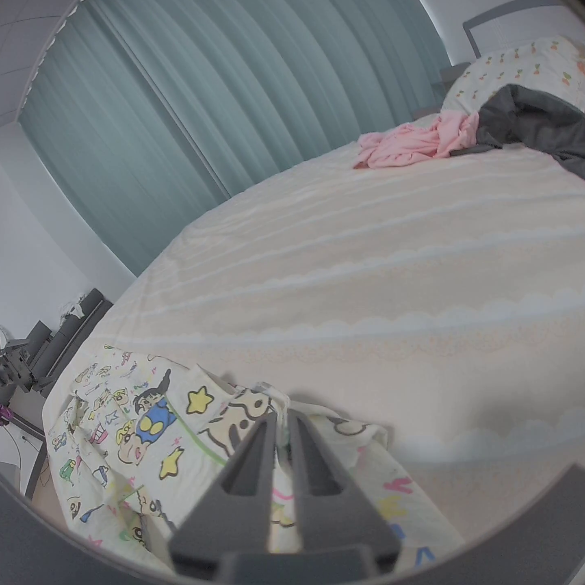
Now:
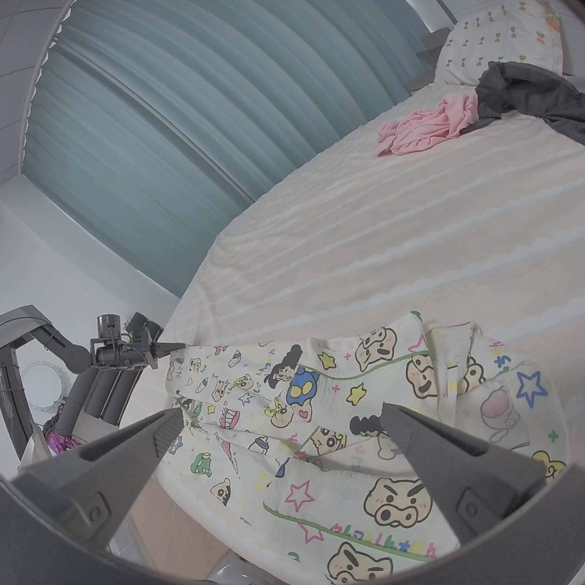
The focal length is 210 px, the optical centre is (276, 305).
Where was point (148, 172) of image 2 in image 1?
[134, 145]
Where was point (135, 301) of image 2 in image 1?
[95, 276]
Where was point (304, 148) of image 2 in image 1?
[292, 153]
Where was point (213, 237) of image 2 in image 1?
[184, 225]
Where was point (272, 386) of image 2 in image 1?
[136, 411]
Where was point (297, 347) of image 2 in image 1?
[168, 373]
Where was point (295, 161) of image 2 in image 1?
[280, 164]
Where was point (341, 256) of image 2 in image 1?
[262, 270]
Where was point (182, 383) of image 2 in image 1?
[83, 377]
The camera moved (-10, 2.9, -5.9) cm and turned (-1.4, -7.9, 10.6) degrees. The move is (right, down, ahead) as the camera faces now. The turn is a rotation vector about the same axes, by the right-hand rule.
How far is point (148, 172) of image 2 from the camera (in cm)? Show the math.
In image 1: (134, 145)
Lens distortion: too large to triangulate
Depth by eye ≈ 136.3 cm
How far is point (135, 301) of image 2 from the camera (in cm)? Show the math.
In image 1: (95, 276)
Lens distortion: too large to triangulate
Depth by eye ≈ 211.8 cm
